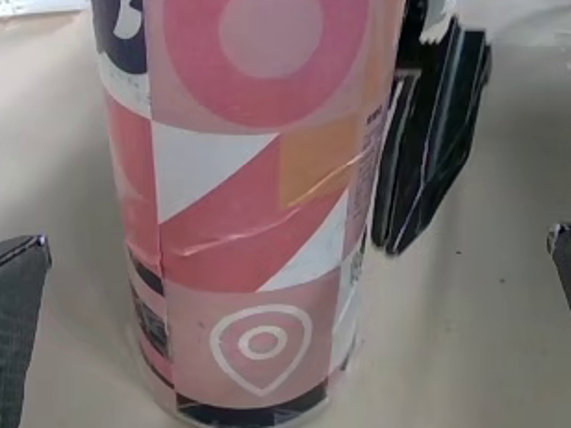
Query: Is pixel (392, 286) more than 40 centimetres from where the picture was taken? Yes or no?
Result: No
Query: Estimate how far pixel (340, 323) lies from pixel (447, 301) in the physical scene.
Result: 5.5 centimetres
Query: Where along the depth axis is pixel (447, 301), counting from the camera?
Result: 22.4 centimetres
